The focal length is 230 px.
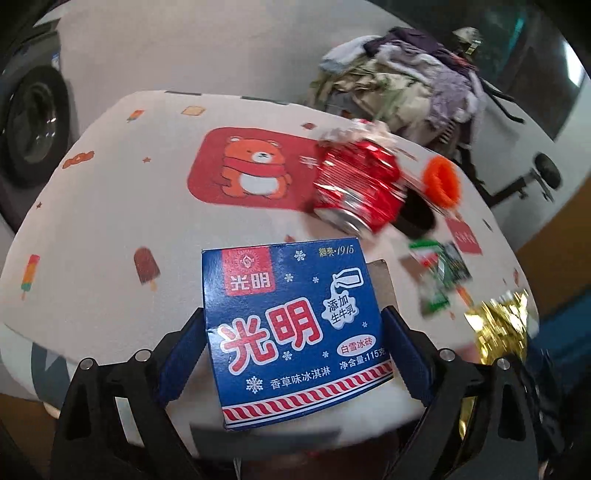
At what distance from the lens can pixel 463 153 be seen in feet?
3.049

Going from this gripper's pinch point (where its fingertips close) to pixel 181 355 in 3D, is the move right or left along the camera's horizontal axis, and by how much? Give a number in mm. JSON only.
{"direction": "left", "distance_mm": 46}

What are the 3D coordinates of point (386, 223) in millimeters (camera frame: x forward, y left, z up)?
(225, -98, 23)

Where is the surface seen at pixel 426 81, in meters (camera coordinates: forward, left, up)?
(0.590, -0.509, 0.632)

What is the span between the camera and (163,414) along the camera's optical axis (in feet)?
0.143

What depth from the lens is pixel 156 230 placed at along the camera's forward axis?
19.2cm

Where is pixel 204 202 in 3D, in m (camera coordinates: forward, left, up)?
(0.226, 0.095, 0.046)

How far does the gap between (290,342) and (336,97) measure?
3.314ft

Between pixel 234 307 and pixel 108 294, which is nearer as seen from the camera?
pixel 234 307

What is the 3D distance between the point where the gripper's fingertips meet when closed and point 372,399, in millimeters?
125

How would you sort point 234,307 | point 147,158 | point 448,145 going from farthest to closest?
1. point 448,145
2. point 147,158
3. point 234,307

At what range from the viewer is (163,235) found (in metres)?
0.192

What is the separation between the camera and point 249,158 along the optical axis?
287 mm

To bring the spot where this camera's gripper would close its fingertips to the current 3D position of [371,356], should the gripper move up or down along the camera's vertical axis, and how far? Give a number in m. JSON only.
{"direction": "down", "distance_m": 0.018}

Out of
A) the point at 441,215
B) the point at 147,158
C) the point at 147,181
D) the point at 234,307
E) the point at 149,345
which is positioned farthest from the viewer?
the point at 441,215

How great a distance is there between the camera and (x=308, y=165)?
0.311 m

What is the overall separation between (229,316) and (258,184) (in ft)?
0.659

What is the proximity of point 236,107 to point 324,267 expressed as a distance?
1.338 feet

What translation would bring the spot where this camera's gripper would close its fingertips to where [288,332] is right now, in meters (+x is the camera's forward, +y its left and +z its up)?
(-0.039, 0.002, -0.002)

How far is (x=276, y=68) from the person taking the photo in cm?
83.4

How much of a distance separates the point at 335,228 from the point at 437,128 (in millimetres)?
739

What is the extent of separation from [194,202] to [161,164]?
8.6 centimetres

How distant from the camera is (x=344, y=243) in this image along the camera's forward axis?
0.385 feet

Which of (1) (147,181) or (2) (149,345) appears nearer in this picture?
(2) (149,345)

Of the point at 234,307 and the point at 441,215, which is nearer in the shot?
the point at 234,307

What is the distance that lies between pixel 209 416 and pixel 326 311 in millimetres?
124

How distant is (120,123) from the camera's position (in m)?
0.268
